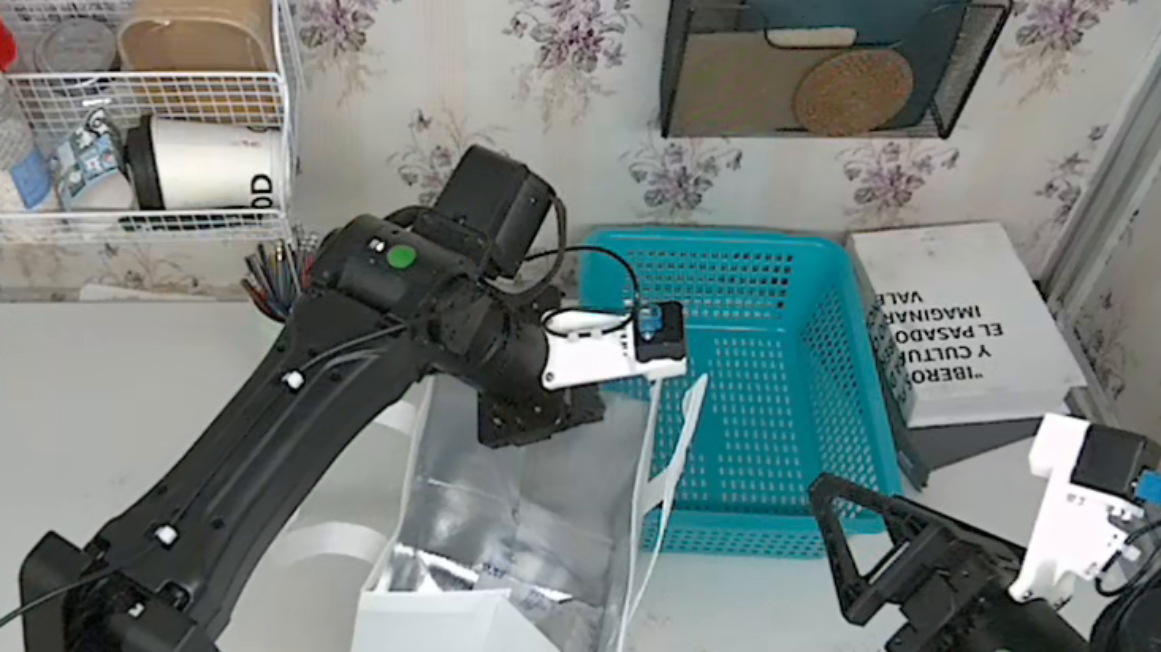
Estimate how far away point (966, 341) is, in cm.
107.9
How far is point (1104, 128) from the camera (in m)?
1.130
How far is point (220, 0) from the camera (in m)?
0.911
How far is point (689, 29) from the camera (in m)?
0.923
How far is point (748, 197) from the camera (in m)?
1.200
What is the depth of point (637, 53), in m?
1.070
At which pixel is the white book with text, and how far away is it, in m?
(971, 333), 1.087 m
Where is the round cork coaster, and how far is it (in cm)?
(838, 92), 99.3 cm
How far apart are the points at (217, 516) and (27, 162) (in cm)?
52.5
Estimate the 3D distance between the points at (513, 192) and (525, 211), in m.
0.015
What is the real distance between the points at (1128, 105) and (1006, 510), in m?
0.406
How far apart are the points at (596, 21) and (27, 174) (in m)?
0.513
